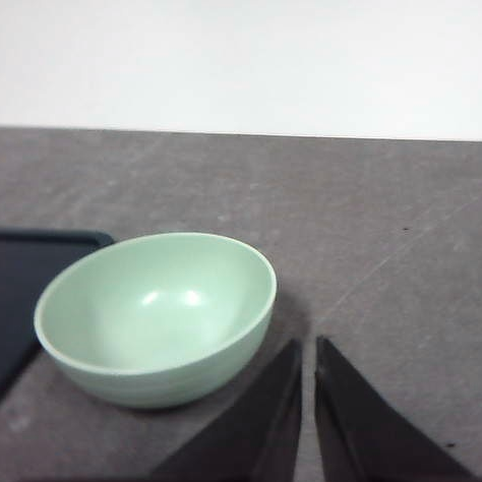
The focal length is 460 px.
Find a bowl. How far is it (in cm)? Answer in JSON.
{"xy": [155, 319], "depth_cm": 33.4}
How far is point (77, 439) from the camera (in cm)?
25.2
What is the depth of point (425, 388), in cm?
28.4
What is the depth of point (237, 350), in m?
0.243
